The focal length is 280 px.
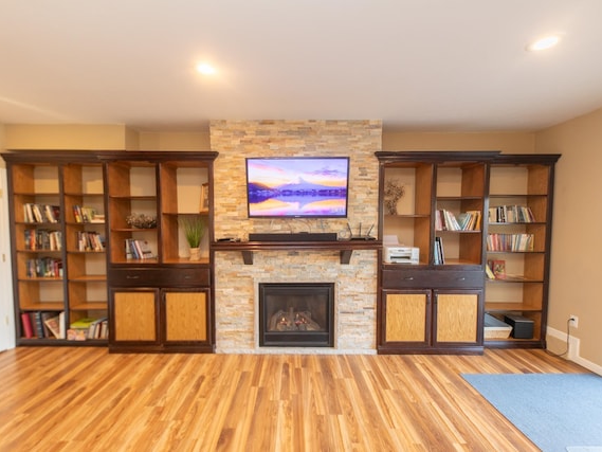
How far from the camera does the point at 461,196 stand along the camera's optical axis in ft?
11.1

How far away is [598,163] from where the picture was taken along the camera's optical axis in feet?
9.02

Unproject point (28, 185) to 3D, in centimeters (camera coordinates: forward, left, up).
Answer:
(339, 330, 49)

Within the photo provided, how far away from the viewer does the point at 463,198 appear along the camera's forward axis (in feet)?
10.5

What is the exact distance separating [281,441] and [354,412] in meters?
0.63

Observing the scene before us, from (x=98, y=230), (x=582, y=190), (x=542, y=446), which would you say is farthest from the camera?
(x=98, y=230)

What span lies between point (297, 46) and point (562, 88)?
7.43ft

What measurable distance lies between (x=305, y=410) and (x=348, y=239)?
1650 millimetres

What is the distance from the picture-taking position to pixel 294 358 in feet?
9.99

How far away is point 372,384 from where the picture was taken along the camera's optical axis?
2.56 meters

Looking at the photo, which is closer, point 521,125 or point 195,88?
point 195,88

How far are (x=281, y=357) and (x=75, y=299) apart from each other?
8.62ft

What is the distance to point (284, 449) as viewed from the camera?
183 centimetres

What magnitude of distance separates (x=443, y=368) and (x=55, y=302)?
4635 millimetres

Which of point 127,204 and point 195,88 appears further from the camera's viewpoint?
point 127,204

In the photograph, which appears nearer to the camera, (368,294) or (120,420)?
(120,420)

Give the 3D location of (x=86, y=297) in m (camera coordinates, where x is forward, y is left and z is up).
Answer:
(3.59, 2.75, -0.92)

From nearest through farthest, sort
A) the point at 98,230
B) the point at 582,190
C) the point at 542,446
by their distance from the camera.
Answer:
1. the point at 542,446
2. the point at 582,190
3. the point at 98,230

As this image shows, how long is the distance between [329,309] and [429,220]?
154 cm

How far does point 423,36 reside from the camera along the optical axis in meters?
1.64

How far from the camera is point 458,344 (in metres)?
3.11

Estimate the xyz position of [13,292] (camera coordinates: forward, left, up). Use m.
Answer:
(3.30, 3.38, -0.78)

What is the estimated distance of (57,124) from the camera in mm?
3331
